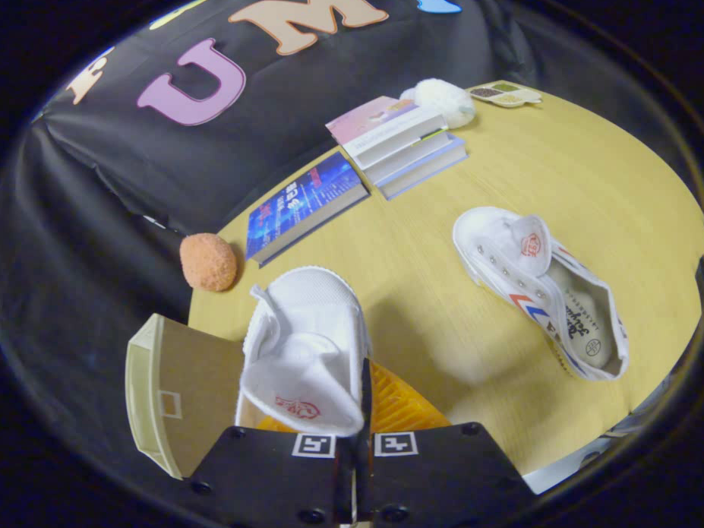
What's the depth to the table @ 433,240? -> The camera is 310 millimetres from the table @ 433,240.
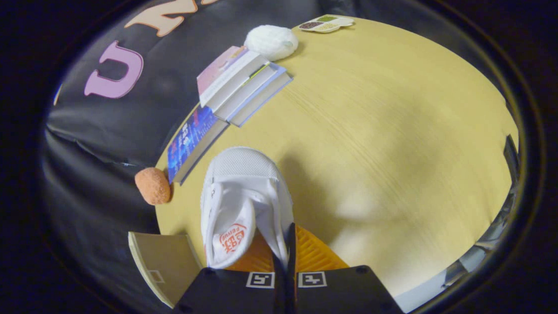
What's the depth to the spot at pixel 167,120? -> The camera is 650 millimetres from the spot at pixel 167,120.
